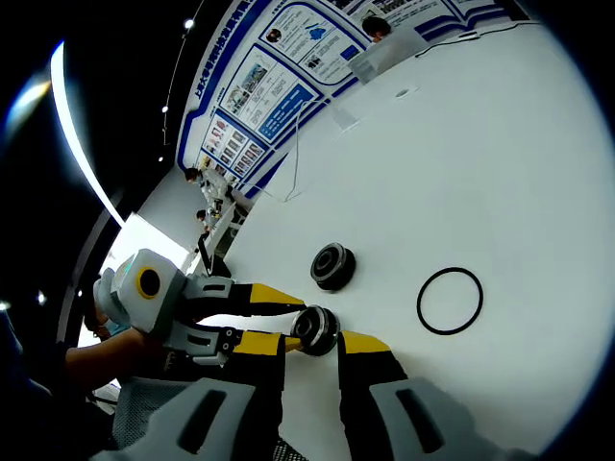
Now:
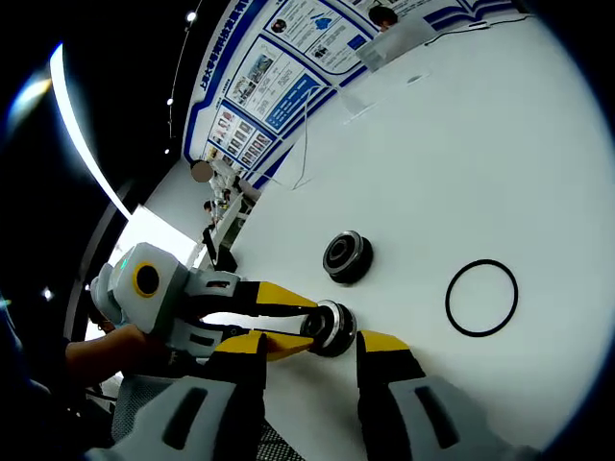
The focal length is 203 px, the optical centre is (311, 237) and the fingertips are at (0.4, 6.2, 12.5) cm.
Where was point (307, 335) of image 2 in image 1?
[295, 336]
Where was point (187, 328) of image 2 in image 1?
[185, 330]
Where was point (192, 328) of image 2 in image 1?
[189, 330]
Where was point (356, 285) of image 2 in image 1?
[340, 292]
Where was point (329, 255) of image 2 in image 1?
[316, 265]
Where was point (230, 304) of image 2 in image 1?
[225, 306]
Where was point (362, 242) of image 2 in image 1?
[345, 253]
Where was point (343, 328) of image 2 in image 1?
[327, 330]
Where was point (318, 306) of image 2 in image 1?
[305, 306]
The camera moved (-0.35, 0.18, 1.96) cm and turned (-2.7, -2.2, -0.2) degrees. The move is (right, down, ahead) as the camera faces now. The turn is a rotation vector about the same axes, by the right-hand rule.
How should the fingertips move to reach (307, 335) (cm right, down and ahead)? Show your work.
In image 1: (295, 336)
Lens distortion: too large to triangulate
Depth by eye: about 13.4 cm
Right of the camera: about -0.3 cm
Down from the camera: about 7.0 cm
Offset = (right, down, depth) - fingertips = (-0.3, 7.0, 13.4) - (0.4, 6.2, 12.5) = (-0.7, 0.8, 0.9) cm
If I closed now, would that point be between the fingertips? maybe
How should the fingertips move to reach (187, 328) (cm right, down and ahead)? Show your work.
In image 1: (185, 330)
Lens distortion: too large to triangulate
Depth by eye: about 13.2 cm
Right of the camera: about -10.1 cm
Down from the camera: about 7.5 cm
Offset = (right, down, depth) - fingertips = (-10.1, 7.5, 13.2) - (0.4, 6.2, 12.5) = (-10.5, 1.3, 0.7) cm
If I closed now, would that point be between the fingertips? no
